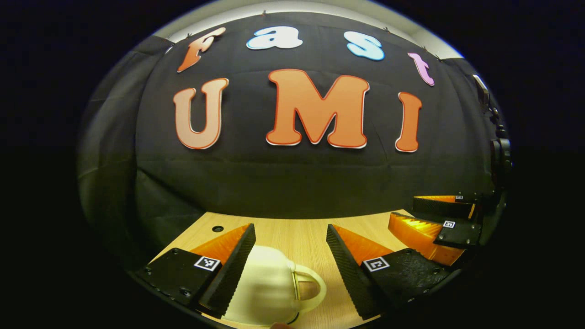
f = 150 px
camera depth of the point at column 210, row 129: 42.1 cm
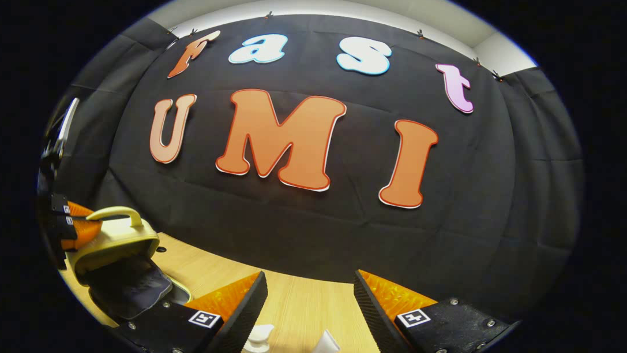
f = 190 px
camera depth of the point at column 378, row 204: 54.2 cm
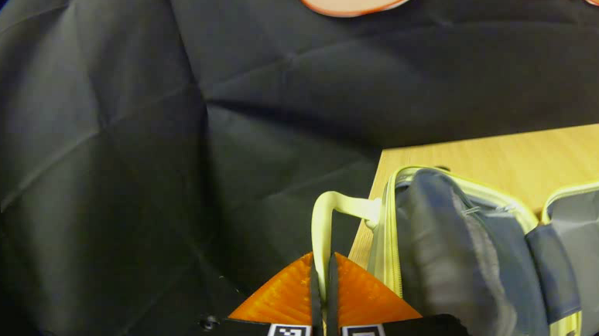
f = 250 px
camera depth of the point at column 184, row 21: 53.5 cm
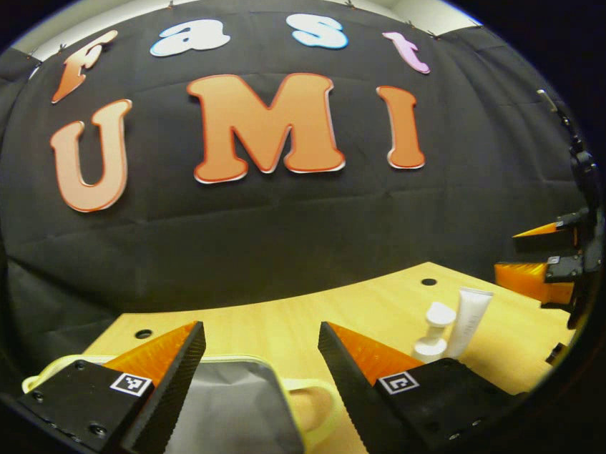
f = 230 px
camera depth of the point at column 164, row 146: 44.2 cm
